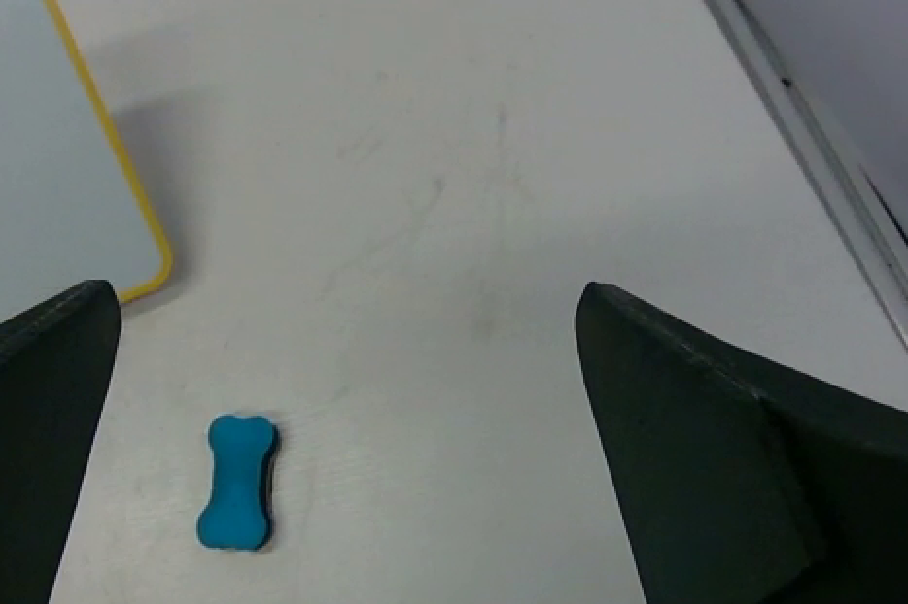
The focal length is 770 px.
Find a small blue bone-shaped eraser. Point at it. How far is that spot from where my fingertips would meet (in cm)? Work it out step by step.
Where the fingertips would meet: pixel (330, 288), depth ≈ 14.9 cm
Small blue bone-shaped eraser: pixel (240, 480), depth ≈ 42.4 cm
Forward = object depth - fingertip depth = 42.4 - 14.9 = 27.5 cm
Right of the fingertips ≈ -5.6 cm
Down from the fingertips ≈ 14.2 cm
Distance = √(forward² + right² + down²) = √(27.5² + (-5.6)² + 14.2²) = 31.5 cm
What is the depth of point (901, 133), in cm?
47.3
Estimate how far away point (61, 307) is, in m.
0.126
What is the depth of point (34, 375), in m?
0.112
